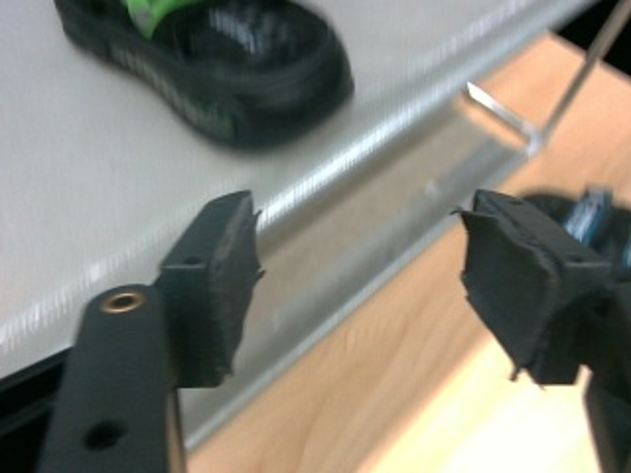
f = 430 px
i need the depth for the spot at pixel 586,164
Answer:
Approximately 40.4 cm
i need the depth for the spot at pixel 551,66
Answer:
Approximately 47.3 cm
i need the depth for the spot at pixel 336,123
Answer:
Approximately 18.0 cm
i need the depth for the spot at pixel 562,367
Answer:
Approximately 8.0 cm
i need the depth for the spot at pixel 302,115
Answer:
Approximately 16.7 cm
